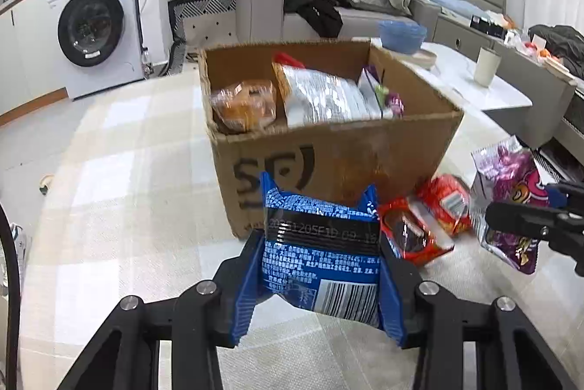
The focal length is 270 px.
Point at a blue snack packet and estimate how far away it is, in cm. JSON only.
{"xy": [322, 248], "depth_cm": 10.2}
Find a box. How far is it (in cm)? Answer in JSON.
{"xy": [329, 161], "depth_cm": 24.3}
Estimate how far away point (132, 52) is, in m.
1.61
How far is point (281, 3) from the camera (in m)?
1.47
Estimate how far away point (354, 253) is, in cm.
10.2
